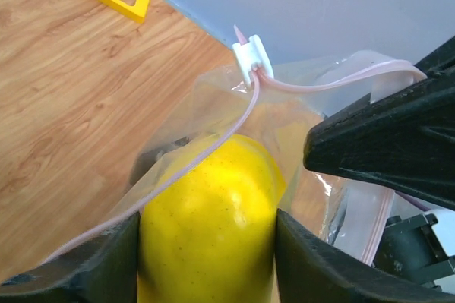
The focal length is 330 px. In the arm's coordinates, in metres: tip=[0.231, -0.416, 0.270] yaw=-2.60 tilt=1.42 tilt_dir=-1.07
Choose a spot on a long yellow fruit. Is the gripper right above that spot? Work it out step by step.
Long yellow fruit: pixel (206, 235)
Going straight down, the gripper lands at: (208, 217)
Error right in the picture ≈ -0.007 m
Error up in the picture ≈ -0.017 m
Picture right, in the arm's axes = (cos(yaw), sin(yaw)) = (cos(-2.60), sin(-2.60)) = (-0.857, -0.516)
Picture up, in the arm's axes = (-sin(yaw), cos(yaw)) = (0.516, -0.857)
Move = error right × picture right + error up × picture up = -0.007 × (-0.857, -0.516) + (-0.017) × (0.516, -0.857) = (-0.003, 0.018) m
Target = tip + move = (0.231, -0.416) + (-0.003, 0.018) = (0.228, -0.398) m
Length of the move = √((-0.003)² + 0.018²) = 0.018 m
Lined up (within 0.02 m)? 0.018 < 0.02, so yes
